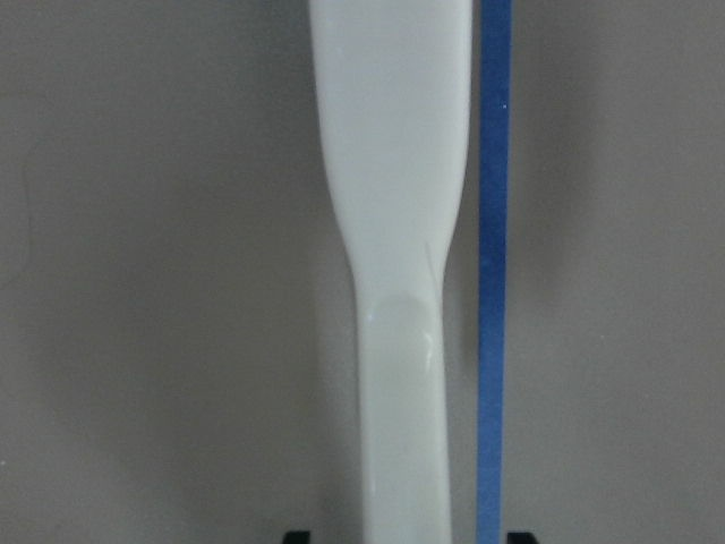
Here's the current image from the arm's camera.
**Does the camera see point x=495, y=476 at a greater distance than point x=588, y=183? (Y/N)**
Y.

**Does the camera see point x=269, y=62 at a greater distance than point x=343, y=121? (Y/N)**
Y.

**Does the camera see point x=596, y=424 at a greater distance than point x=412, y=121? (Y/N)**
Y.

**Camera-to-point x=509, y=116 range? Roughly is fine.**
~18 cm.

**What's the as-the-crow-flies distance from point x=412, y=121 to point x=495, y=476? Roughly is fine.**
~16 cm.

